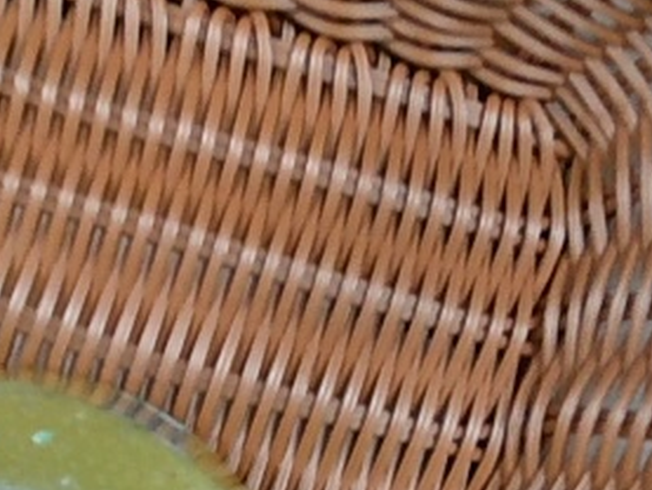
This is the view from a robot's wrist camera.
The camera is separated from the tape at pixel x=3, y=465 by 12 cm.
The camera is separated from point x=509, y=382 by 19 cm.
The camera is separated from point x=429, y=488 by 18 cm.
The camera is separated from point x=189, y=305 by 18 cm.
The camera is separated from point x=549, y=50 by 18 cm.
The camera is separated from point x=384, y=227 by 19 cm.
